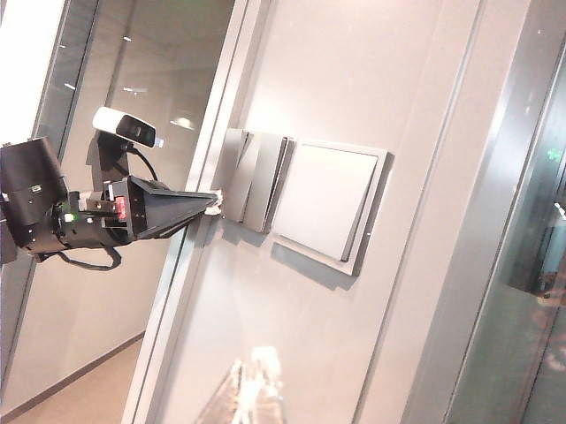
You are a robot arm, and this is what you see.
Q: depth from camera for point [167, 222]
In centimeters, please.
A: Maybe 40.9 centimeters.
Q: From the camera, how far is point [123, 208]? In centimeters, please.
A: Looks like 39.7 centimeters.
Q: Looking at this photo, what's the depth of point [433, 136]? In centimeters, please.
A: It's 33.9 centimeters away.
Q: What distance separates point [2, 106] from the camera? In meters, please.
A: Looks like 0.896 meters.
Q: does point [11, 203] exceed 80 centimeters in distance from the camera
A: No.
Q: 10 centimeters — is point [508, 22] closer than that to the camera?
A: No.
